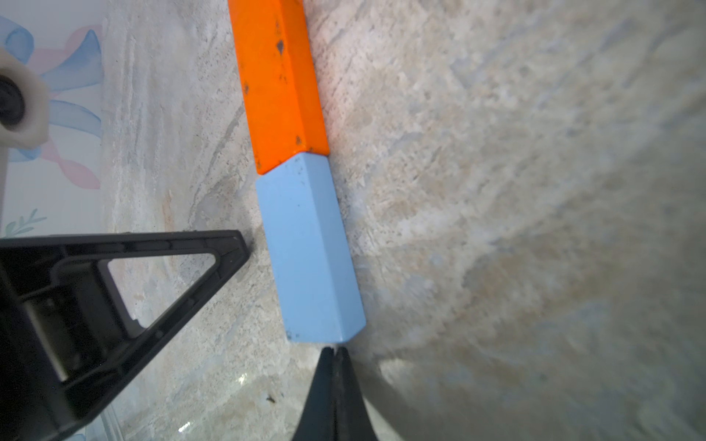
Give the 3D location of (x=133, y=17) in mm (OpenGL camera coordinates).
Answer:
(-169, 158, -205)

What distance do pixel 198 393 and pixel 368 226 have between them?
0.181 m

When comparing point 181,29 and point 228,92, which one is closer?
point 228,92

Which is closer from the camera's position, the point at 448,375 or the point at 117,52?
the point at 448,375

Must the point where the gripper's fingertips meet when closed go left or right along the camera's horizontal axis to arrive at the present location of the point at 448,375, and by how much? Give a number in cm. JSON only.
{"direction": "right", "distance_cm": 3.3}

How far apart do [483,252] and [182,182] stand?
18.1cm

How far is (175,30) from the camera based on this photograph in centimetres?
16.2

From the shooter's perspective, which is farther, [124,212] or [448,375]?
[124,212]

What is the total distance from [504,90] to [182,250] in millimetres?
127

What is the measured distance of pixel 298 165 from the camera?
0.085 m

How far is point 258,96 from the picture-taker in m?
0.096

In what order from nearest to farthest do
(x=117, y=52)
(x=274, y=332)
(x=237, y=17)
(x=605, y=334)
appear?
(x=605, y=334)
(x=237, y=17)
(x=274, y=332)
(x=117, y=52)

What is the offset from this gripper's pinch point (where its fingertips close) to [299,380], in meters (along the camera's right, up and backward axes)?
(-0.018, -0.018, -0.018)

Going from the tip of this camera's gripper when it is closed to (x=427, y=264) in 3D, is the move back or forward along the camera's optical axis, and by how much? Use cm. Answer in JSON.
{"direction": "back", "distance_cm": 1.9}

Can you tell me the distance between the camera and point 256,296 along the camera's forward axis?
12.9 cm

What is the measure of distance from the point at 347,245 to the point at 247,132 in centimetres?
7.8

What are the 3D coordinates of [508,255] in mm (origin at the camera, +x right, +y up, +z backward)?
(45, -9, -64)

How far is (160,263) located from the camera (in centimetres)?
20.2

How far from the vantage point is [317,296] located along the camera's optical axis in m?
0.084

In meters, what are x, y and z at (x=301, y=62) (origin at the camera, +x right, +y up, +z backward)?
(-0.013, 0.053, -0.089)

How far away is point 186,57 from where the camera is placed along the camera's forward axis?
0.155 metres

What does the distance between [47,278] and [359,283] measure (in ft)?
0.352

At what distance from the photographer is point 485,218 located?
0.067 meters

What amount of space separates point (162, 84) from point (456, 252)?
0.714ft

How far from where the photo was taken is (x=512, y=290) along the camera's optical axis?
0.064 m

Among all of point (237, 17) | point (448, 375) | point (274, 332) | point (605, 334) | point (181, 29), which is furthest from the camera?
point (181, 29)

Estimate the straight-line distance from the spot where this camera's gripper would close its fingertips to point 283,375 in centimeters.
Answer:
4.1
